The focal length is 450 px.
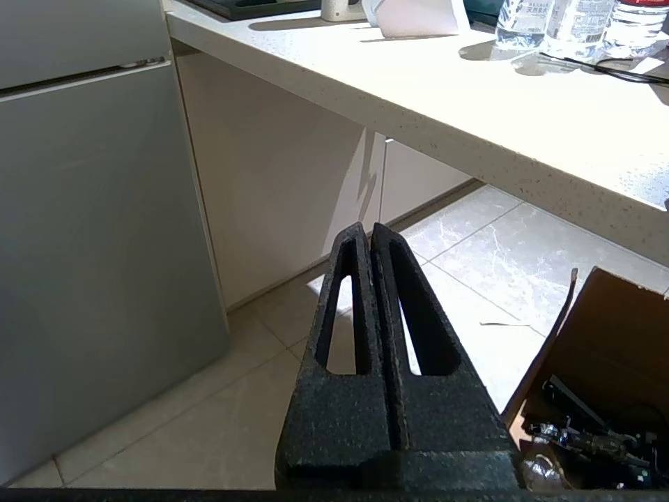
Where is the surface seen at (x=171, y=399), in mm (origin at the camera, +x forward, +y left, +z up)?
(1140, 416, -376)

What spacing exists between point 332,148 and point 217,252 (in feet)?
1.318

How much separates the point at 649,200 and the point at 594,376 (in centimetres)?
84.8

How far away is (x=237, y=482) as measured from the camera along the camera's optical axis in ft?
3.155

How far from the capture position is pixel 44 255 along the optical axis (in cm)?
77.1

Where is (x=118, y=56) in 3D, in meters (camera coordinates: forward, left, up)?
(0.694, 0.335, 0.301)

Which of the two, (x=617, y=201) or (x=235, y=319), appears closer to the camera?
(x=617, y=201)

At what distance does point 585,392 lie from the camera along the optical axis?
1056 millimetres

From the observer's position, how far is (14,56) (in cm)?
60.7

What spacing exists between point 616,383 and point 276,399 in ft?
2.587

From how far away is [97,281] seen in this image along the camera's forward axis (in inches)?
33.87

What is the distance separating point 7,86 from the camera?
24.41 inches

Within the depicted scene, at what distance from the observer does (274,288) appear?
4.717ft

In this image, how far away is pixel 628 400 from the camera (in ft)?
3.302

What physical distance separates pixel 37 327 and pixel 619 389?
3.988ft

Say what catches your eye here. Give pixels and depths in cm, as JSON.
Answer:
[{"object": "floor tiles", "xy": [495, 258], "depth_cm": 157.1}]

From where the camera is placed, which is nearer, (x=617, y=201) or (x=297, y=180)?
(x=617, y=201)
